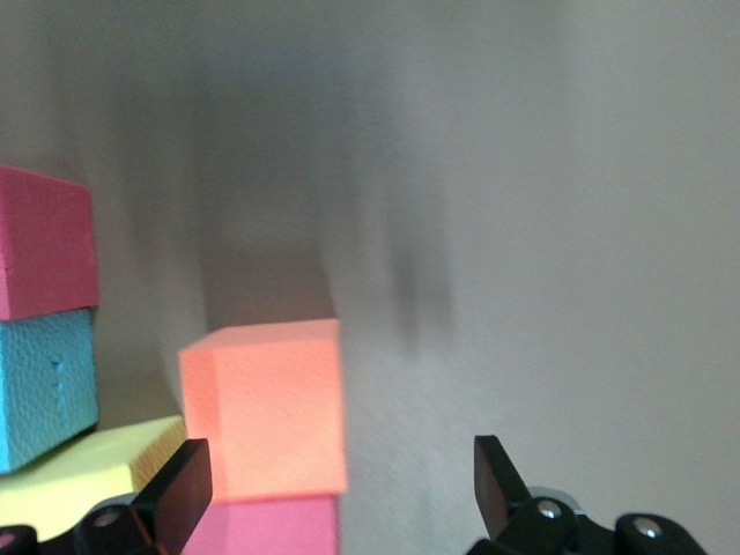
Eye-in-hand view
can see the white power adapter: NO.
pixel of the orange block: 272,405
